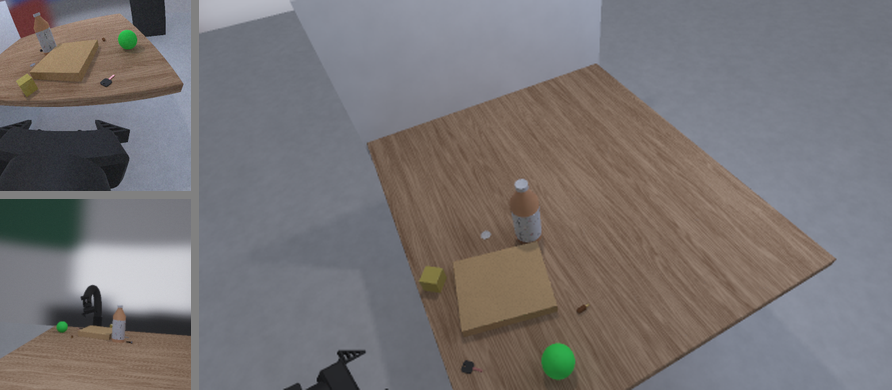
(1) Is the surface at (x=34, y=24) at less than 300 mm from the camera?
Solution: no
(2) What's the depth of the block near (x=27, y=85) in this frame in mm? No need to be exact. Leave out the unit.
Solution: 293
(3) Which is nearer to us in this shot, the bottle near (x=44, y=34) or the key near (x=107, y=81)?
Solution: key
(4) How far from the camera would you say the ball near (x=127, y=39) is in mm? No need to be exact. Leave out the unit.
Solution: 343
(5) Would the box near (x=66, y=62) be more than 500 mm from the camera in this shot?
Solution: no
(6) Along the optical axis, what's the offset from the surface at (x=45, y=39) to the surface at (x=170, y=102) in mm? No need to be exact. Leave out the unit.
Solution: 717
